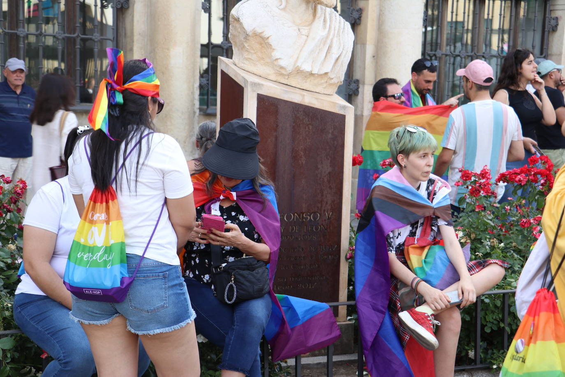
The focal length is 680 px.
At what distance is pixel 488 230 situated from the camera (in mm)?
4711

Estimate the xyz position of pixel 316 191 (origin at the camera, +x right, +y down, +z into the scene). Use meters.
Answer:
(0.23, 0.02, 4.55)

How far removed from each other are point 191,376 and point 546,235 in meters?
1.47

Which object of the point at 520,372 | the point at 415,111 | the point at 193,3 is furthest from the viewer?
the point at 193,3

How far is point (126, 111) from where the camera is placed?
2.57m

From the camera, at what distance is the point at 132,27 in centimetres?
756

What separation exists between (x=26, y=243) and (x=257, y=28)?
6.94ft

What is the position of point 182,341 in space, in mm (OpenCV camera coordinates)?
(-382, 586, 2598)

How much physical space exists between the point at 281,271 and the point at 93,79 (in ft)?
14.2

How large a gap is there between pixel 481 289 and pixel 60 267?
219cm

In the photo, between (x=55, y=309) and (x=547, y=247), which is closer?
(x=547, y=247)

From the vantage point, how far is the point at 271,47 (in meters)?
4.48

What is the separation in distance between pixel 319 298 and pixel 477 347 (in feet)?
3.61

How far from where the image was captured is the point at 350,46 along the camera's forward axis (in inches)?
189

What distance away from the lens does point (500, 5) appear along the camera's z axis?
31.7 ft

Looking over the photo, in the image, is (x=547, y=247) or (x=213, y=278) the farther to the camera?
(x=213, y=278)

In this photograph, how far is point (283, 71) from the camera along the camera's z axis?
452cm

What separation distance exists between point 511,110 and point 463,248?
1835mm

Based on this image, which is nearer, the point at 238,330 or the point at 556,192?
the point at 556,192

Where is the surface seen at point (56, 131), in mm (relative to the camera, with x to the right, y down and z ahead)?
(-1711, -435, 5141)

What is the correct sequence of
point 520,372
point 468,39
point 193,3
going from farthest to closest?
point 468,39, point 193,3, point 520,372

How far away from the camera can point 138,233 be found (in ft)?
8.24

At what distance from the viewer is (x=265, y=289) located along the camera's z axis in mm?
3365
